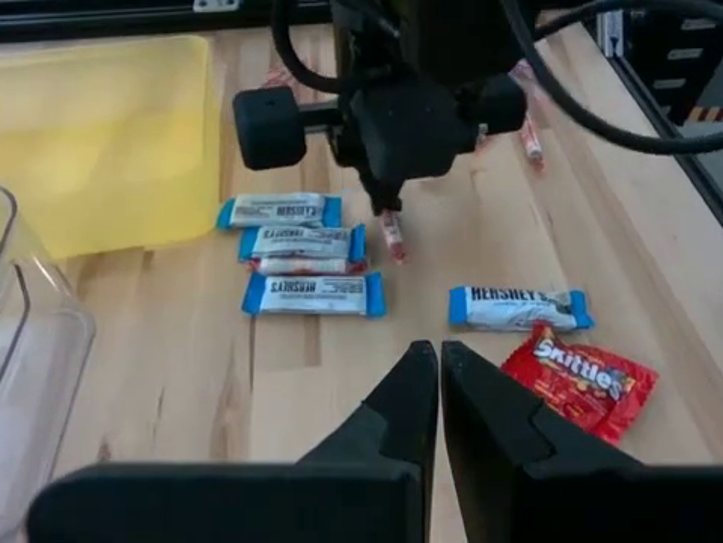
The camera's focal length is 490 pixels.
Input: In this image, is the red packet at (579, 379) over 50 centimetres away from the camera?
Output: Nope.
Input: i need the depth for the spot at pixel (214, 148)
I need it in centimetres. Round it. Say it as you would aloud.
Output: Forty-two centimetres.
Input: Measure the straight-line distance from the red packet at (579, 379) to the spot at pixel (214, 148). I need it in centimetres. Round it. Say it as you would aloud.
Output: Thirty-four centimetres.
